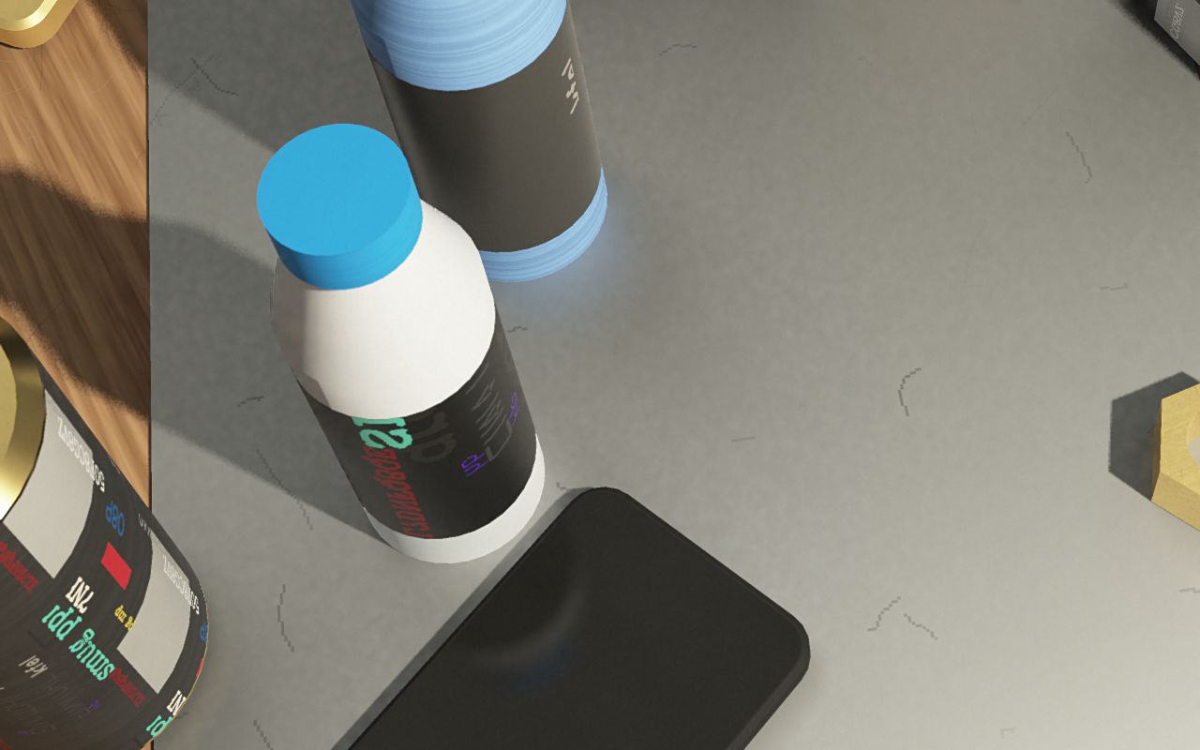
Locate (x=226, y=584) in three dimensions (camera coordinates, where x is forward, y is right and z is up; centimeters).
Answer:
(51.1, -9.1, -5.1)

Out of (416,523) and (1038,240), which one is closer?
(416,523)

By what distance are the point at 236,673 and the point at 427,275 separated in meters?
0.134

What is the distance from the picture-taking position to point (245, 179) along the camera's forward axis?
22.30 inches

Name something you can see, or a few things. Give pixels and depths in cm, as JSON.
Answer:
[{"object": "bottle", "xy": [397, 347], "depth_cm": 42.0}]

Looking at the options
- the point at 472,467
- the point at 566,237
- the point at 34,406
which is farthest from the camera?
the point at 566,237

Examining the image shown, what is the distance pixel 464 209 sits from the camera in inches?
20.20

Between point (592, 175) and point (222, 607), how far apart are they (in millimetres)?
140

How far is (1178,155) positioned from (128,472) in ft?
0.917

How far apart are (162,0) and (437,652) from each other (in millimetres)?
222

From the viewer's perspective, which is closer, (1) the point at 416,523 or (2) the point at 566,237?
(1) the point at 416,523

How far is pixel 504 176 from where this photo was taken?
499 mm

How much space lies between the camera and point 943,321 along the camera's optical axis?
522 mm

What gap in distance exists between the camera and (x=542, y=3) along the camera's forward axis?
45.8 cm

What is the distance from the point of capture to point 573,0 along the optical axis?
1.910 feet

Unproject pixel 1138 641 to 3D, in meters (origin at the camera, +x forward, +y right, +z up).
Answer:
(0.479, 0.123, -0.061)

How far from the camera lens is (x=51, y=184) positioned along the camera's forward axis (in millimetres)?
575

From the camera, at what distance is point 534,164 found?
1.637ft
